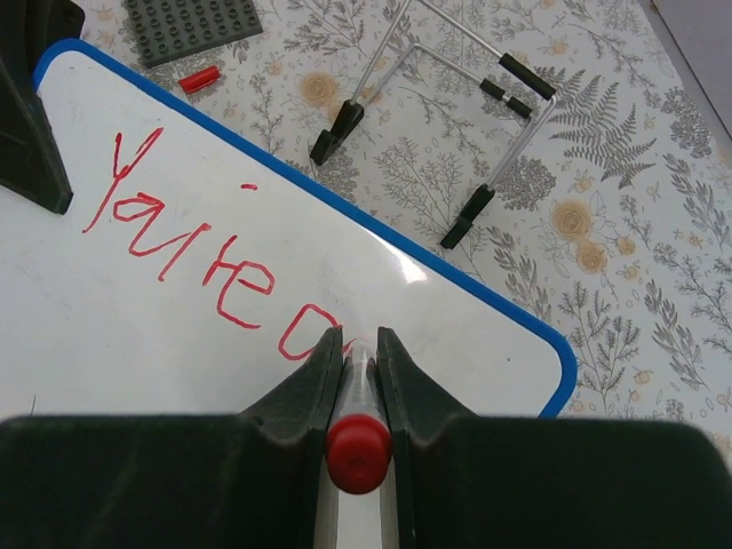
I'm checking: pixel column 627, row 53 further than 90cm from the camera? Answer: No
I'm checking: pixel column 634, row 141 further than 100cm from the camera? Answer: No
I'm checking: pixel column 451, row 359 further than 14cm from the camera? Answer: Yes
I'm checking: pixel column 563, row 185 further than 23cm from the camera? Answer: Yes
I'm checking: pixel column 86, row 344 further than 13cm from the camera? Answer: Yes
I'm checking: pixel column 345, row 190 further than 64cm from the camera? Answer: No
